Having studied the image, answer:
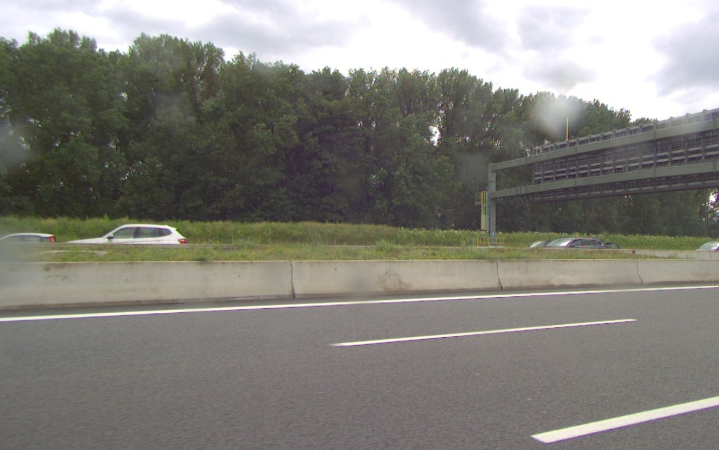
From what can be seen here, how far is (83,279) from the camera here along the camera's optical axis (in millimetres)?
9890

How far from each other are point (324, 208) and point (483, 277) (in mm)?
63764

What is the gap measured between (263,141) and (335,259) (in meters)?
62.3

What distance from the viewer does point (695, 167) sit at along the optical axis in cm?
3597

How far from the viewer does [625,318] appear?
900 centimetres

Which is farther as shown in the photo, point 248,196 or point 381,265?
point 248,196

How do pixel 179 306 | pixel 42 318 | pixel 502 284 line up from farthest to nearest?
pixel 502 284, pixel 179 306, pixel 42 318

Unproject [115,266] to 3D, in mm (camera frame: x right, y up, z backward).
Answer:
(-4769, -779, -10166)

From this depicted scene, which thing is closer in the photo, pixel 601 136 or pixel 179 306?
pixel 179 306

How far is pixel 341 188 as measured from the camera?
80018 mm

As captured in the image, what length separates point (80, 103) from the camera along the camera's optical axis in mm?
77641

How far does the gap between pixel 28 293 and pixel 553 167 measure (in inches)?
1876

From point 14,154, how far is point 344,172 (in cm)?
4352

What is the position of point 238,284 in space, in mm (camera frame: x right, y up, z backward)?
(-2600, -1234, -11086)

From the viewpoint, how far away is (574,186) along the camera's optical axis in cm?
4695

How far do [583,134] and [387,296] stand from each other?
41188mm

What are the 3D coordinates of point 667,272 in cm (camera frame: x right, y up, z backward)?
(1079, -159, -1751)

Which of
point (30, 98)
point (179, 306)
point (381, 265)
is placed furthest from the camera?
point (30, 98)

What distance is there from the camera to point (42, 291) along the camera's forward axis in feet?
31.3

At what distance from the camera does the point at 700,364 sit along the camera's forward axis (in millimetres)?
5900

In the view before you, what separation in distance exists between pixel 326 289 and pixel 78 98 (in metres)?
66.6

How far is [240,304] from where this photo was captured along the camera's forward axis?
982 centimetres

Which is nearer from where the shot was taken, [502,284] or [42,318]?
[42,318]
